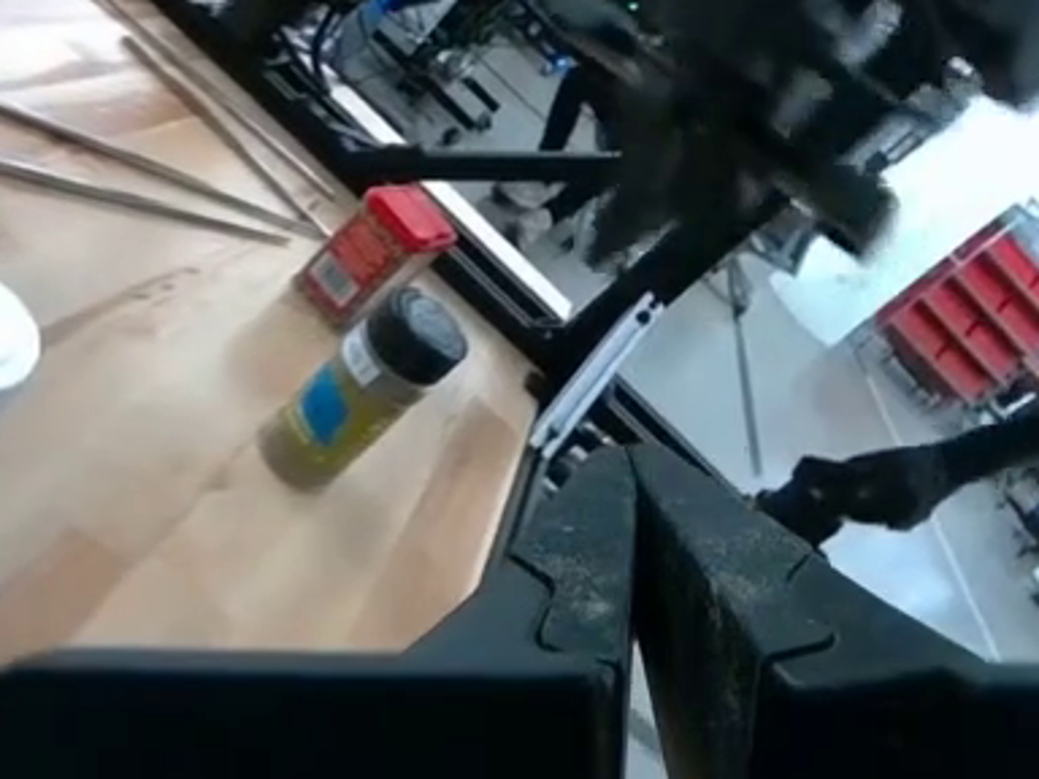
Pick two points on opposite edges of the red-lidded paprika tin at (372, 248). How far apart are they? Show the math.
Actual span ≈ 9.8 cm
Opposite edges: (311, 298), (432, 199)
Apparent span = √((432 − 311)² + (298 − 199)²) = 156 px
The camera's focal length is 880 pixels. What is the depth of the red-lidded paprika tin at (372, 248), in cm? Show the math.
Distance from the camera = focal length × actual span / apparent span = 880 × 9.8 / 156 = 55.3 cm
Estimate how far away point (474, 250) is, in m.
0.77
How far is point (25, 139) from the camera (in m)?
0.45
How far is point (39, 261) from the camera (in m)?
0.40
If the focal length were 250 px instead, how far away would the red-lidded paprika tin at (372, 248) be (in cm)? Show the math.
Distance from the camera = focal length × actual span / apparent span = 250 × 9.8 / 156 = 15.7 cm
